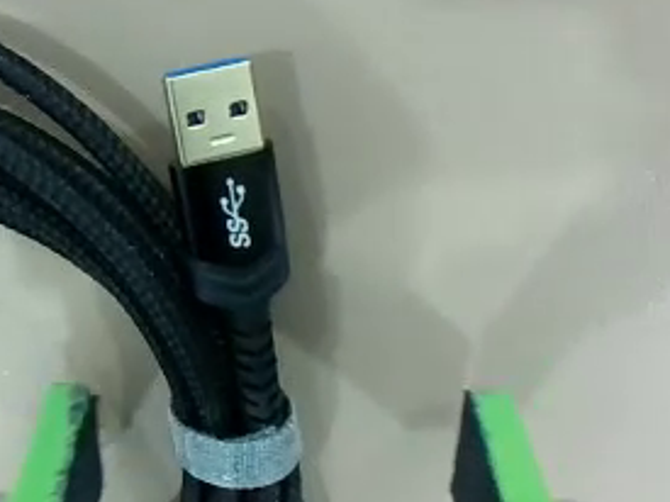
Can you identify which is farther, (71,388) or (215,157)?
(71,388)

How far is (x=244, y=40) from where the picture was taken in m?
0.125

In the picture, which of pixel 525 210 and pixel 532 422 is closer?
pixel 525 210

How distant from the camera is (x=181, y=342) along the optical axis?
4.97 inches

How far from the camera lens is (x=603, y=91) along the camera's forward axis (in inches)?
5.24

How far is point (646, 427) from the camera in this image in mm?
168

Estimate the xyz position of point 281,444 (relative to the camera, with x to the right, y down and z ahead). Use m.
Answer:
(-0.008, 0.031, 0.136)

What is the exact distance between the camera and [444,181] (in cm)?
13.8

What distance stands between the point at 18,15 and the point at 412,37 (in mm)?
58

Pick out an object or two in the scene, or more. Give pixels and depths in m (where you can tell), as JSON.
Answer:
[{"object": "grey band", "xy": [235, 456]}, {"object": "USB plug", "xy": [225, 149], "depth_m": 0.117}]

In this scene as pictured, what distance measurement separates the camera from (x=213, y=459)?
0.133 metres

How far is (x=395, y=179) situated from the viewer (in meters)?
0.137

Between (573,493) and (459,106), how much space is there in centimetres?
8.9

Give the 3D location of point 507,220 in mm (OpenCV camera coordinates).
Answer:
(28, -5, 142)

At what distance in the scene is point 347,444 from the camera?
0.531ft

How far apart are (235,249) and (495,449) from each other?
4.6 centimetres

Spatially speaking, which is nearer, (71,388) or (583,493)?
(71,388)

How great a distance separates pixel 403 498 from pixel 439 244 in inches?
2.23
